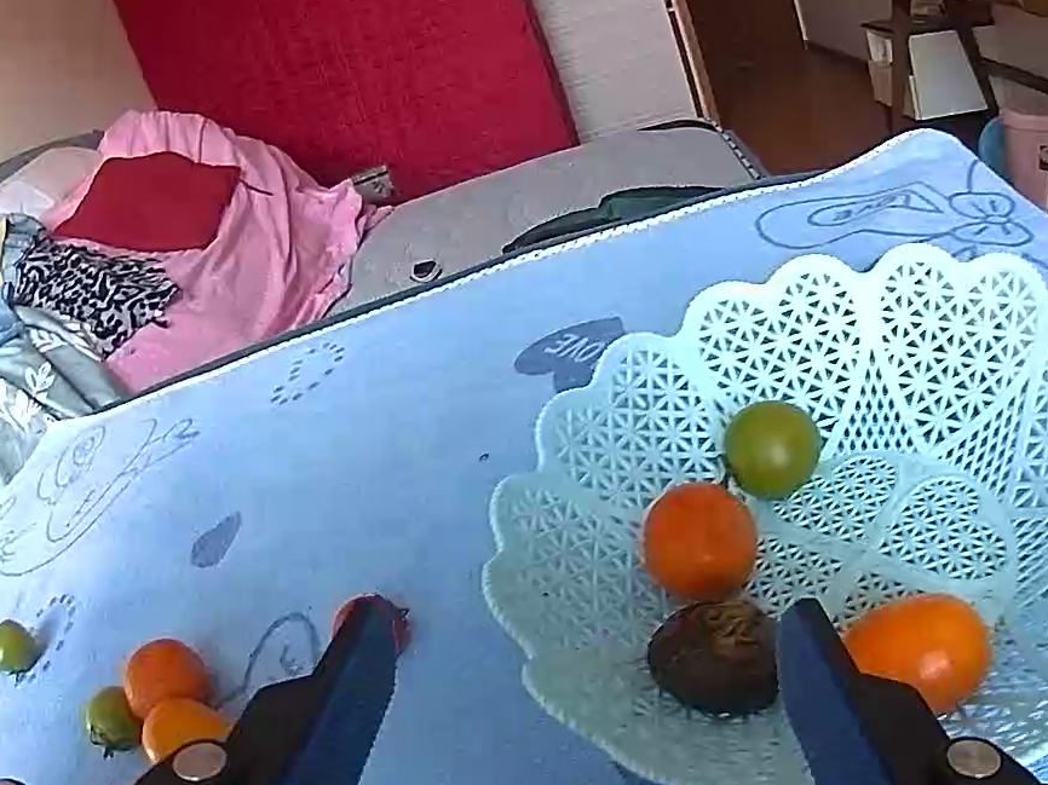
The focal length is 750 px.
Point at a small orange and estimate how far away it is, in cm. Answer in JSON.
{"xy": [698, 537], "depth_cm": 22.5}
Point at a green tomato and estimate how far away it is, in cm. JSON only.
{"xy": [772, 444], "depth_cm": 25.0}
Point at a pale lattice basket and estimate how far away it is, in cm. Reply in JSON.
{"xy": [1008, 455], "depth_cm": 22.9}
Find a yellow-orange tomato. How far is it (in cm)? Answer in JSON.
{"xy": [174, 722], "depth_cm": 22.8}
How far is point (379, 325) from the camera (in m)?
0.522
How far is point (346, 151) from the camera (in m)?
2.939
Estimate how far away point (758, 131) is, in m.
3.182
